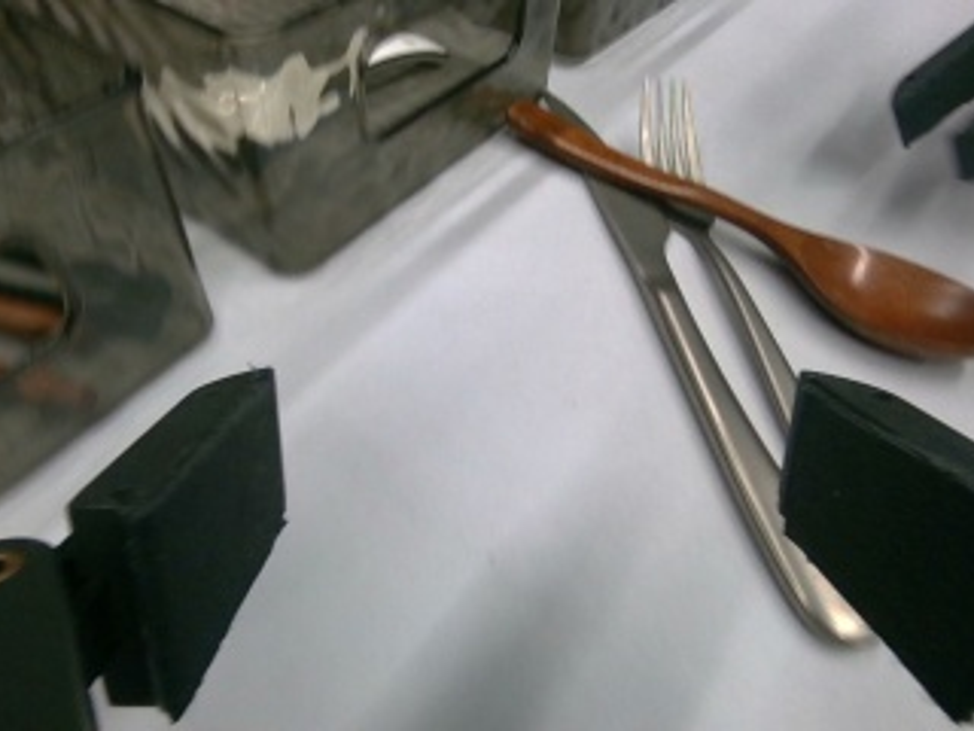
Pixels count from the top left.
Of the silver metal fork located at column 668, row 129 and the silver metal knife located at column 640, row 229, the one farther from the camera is the silver metal fork.
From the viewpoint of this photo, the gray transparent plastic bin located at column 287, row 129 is 171 mm away.
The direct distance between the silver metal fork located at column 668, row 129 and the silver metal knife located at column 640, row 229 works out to 72 mm.
